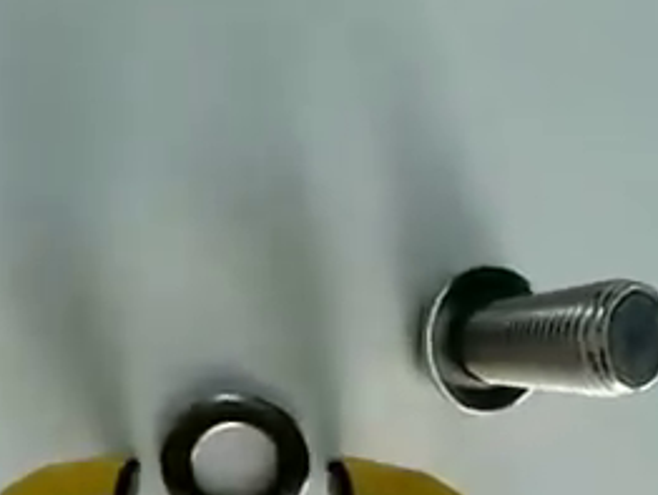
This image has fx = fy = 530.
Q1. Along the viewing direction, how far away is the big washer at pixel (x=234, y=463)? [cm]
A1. 12.5cm

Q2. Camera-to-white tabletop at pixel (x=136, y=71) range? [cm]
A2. 13.7cm

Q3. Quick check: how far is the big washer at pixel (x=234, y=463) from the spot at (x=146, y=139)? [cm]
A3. 8.8cm

